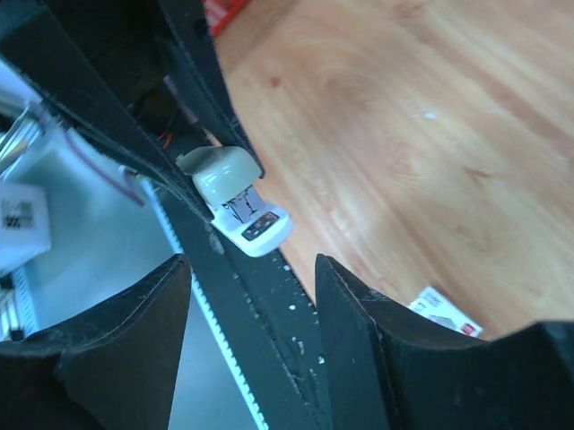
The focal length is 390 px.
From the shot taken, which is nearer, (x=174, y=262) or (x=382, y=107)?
(x=174, y=262)

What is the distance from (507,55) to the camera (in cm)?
37.1

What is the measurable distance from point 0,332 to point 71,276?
0.751 ft

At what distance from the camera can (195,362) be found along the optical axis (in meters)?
0.474

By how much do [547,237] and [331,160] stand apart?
0.210m

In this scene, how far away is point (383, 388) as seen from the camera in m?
0.068

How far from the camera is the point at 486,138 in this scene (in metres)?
0.368

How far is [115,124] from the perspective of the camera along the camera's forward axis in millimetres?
147

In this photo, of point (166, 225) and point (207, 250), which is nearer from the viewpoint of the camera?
point (207, 250)

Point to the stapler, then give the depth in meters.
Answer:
(240,199), 0.175 meters

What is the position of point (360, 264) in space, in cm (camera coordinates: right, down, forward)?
(7.5, 5.1, 40.3)

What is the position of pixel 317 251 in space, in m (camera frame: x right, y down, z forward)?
(0.033, 0.040, 0.427)

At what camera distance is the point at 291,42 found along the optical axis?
48.9cm

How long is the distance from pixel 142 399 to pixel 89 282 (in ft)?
1.959

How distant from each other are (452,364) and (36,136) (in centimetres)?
89.7

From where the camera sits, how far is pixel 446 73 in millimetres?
394

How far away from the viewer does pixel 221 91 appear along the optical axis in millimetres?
170

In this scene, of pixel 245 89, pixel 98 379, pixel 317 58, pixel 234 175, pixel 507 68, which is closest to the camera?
pixel 98 379
